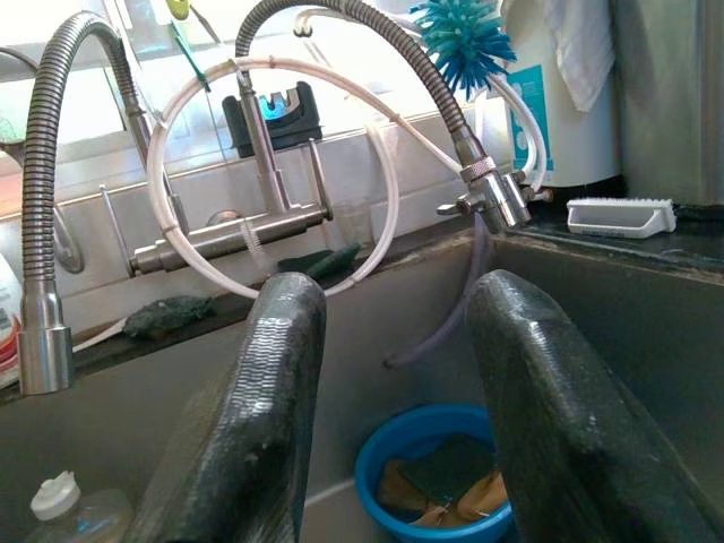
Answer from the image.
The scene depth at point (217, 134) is 42.3 cm.
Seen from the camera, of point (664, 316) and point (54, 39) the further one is point (664, 316).
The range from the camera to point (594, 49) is 37.6 cm.
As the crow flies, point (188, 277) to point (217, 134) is 13.9 cm.
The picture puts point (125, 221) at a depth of 39.4 cm.
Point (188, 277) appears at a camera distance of 42.5 cm.
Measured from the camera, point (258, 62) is 37.9 cm away.
